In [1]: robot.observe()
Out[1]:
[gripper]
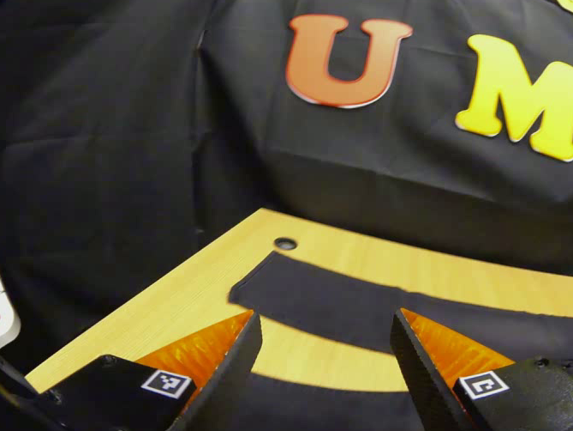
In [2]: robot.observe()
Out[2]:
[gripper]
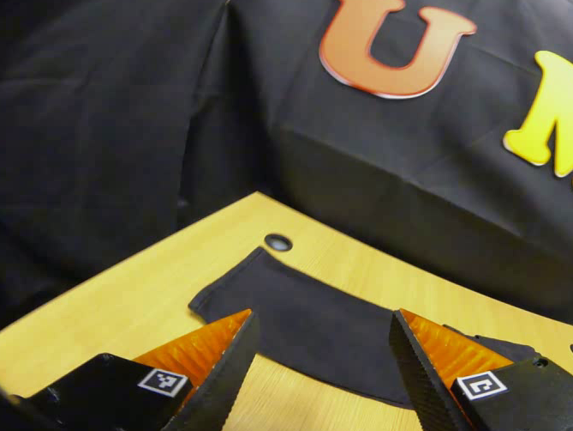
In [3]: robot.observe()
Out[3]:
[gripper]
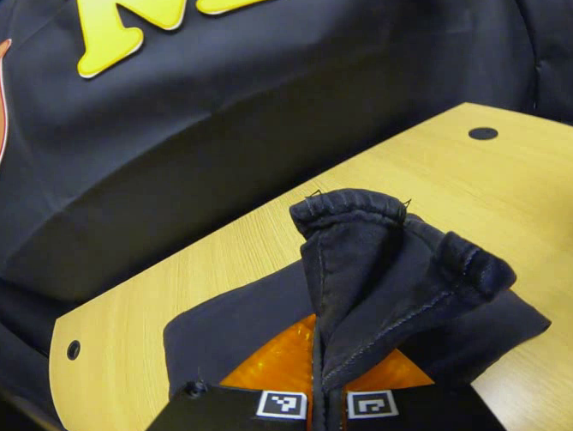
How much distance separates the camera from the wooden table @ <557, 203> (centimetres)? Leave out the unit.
20
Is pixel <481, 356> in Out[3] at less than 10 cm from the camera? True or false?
False
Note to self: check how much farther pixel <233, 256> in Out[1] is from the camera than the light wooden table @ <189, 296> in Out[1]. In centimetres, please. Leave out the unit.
13
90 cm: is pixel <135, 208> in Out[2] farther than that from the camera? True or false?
False
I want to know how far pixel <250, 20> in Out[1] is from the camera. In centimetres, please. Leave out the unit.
60
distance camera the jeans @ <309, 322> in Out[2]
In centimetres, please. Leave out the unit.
34
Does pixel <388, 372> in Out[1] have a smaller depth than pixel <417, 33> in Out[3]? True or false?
True
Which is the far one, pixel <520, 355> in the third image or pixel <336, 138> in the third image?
pixel <336, 138> in the third image
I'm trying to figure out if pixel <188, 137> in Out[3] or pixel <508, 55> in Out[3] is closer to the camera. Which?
pixel <188, 137> in Out[3]
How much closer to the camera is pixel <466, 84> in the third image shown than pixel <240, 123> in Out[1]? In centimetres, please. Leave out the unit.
22
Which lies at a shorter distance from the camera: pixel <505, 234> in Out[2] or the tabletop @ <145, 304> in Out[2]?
tabletop @ <145, 304> in Out[2]
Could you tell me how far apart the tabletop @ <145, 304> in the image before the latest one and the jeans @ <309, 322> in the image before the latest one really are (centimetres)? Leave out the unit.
22
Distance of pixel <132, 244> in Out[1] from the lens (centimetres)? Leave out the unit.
81
